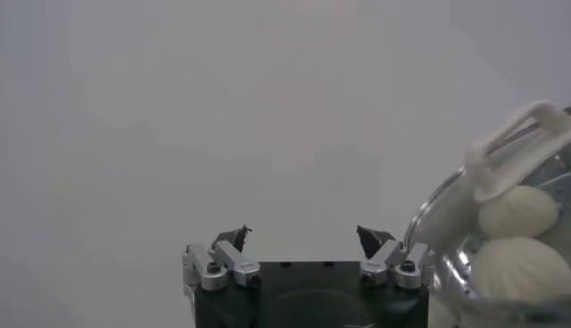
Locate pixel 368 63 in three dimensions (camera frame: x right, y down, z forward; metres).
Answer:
(0.147, -0.183, 0.527)

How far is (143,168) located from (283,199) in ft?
0.892

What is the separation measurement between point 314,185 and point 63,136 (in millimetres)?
477

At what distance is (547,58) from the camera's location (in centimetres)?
51.3

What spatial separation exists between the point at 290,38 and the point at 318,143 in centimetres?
19.6

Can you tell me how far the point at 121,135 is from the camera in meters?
0.544

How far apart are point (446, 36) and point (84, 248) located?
2.566ft

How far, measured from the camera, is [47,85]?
0.528m

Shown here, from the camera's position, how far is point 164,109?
543mm

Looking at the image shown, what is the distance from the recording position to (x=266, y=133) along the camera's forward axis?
54.9 cm

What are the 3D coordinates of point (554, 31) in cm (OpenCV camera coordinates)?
(46.6, -23.3, 50.8)

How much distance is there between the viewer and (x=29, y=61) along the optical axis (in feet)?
1.721

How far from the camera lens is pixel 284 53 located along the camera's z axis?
0.533 metres

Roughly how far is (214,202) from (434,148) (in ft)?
1.388

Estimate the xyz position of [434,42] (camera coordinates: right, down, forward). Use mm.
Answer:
(262, -218, 518)

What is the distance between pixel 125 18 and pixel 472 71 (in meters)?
0.627

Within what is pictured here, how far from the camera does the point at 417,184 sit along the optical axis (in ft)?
1.796

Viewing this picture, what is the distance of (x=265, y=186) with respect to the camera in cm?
55.9
